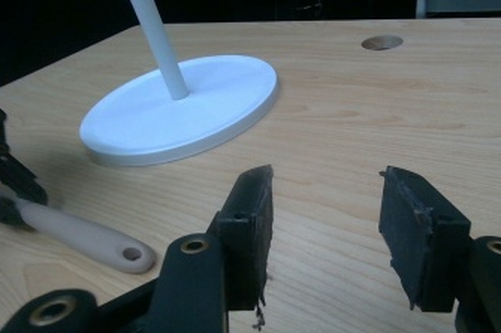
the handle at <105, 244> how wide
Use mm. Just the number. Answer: 18
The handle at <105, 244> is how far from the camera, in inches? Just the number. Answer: 7.7
